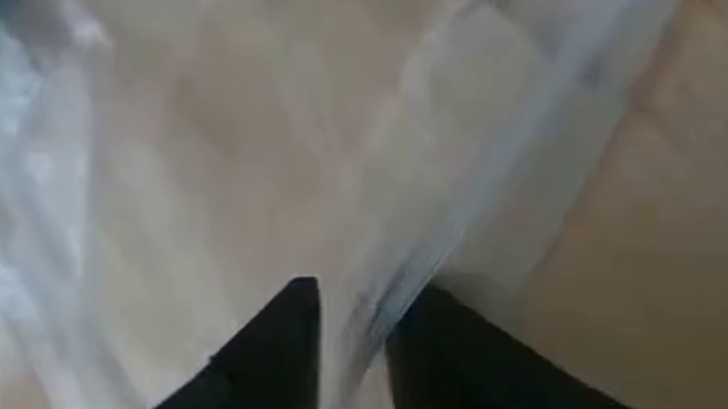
Q: What is the distance between the camera and point (176, 11)?
A: 14.3 cm
Q: Which has the larger distance to the camera, point (613, 100) or point (346, 186)?
A: point (346, 186)
Q: Taking 6 cm as the threshold, is point (354, 58) beyond it from the camera?
A: yes
Q: How far back from the lens is point (406, 3)?
A: 11.3 cm
